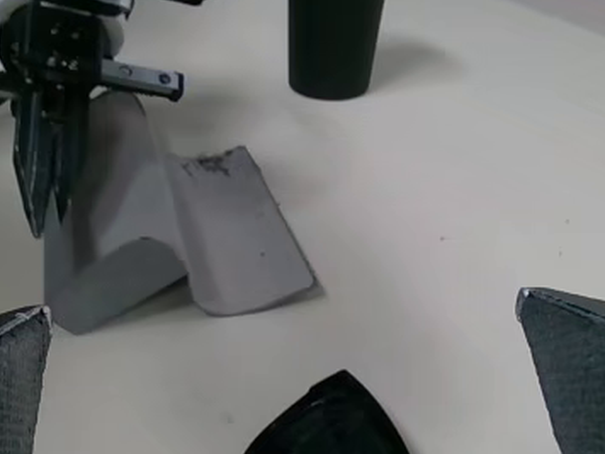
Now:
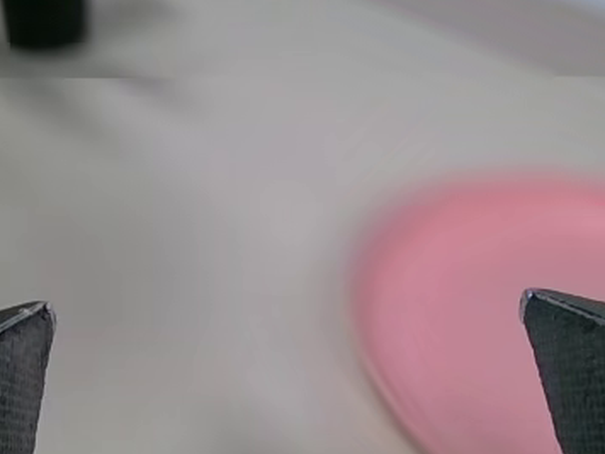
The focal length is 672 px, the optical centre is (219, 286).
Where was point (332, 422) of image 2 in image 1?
out of view
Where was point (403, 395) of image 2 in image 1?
out of view
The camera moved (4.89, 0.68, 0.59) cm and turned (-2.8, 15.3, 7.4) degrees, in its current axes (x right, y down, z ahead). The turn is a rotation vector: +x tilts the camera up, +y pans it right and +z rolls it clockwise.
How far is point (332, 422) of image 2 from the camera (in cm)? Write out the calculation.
Match in image 1: out of view, so can't triangulate
Depth ≈ 22.9 cm
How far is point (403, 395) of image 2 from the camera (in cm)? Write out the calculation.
Match in image 1: out of view, so can't triangulate
Depth ≈ 22.9 cm
